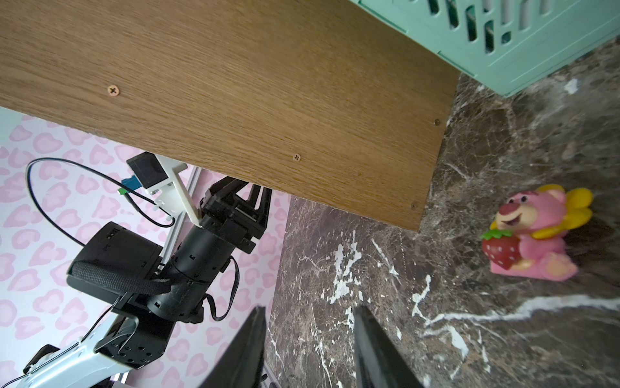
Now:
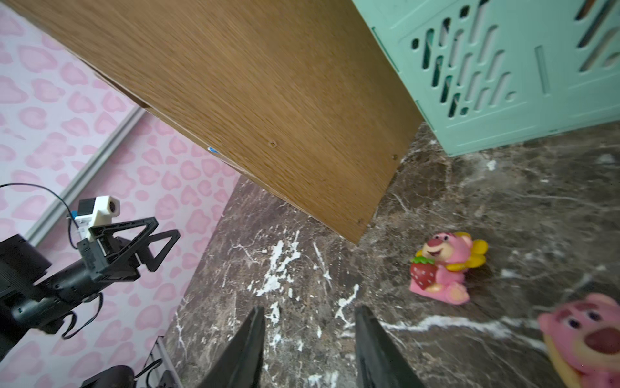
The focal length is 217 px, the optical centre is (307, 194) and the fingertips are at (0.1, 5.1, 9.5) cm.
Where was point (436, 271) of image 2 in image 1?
[519, 244]
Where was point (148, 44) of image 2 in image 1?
[171, 114]
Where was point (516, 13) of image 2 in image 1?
out of view
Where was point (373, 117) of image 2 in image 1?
[396, 90]
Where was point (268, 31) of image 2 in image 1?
[263, 55]
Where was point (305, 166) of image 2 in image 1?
[335, 167]
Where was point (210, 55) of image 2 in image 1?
[220, 101]
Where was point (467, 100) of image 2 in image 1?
[505, 23]
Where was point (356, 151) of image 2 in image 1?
[387, 133]
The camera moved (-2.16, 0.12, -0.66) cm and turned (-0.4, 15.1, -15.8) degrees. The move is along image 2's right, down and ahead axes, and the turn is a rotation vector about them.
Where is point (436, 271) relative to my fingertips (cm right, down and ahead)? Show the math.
Same point in image 1: (519, 244)
Lens distortion: small
Corrected for the turn = (519, 244) rotated by (0.4, -15.1, 15.8) degrees = (412, 273)
Parallax in x = 412 − 436 = -24 px
Pixels from centre = 412 − 307 = 105 px
Depth = (focal length × move right − pixels from centre × move ahead) ÷ parallax = (217 × (-2.16) − 105 × (-0.66)) ÷ (-24) = (-468.72 − (-69.3)) ÷ (-24) = -399.42 ÷ (-24) = 16.6 cm
Right of the camera ≈ 9.8 cm
Down from the camera ≈ 5.5 cm
Offset = (right, down, depth) − fingertips = (9.8, 5.5, 16.6) − (0.1, 5.1, 9.5) = (9.7, 0.4, 7.1) cm
Would closing now pinch that exact spot? no
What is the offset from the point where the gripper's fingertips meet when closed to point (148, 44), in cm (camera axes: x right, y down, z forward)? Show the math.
Same point in image 1: (171, 114)
Lens distortion: small
Corrected for the turn = (171, 114) rotated by (0.4, -15.1, 15.8) degrees = (110, 43)
Parallax in x = 110 − 148 = -38 px
Pixels from centre = 110 − 307 = -197 px
Depth = (focal length × move right − pixels from centre × move ahead) ÷ parallax = (217 × (-2.16) − (-197) × (-0.66)) ÷ (-38) = (-468.72 − 130.02) ÷ (-38) = -598.74 ÷ (-38) = 15.8 cm
Right of the camera ≈ -11.7 cm
Down from the camera ≈ -10.3 cm
Offset = (right, down, depth) − fingertips = (-11.7, -10.3, 15.8) − (0.1, 5.1, 9.5) = (-11.8, -15.4, 6.3) cm
Would closing now pinch that exact spot? no
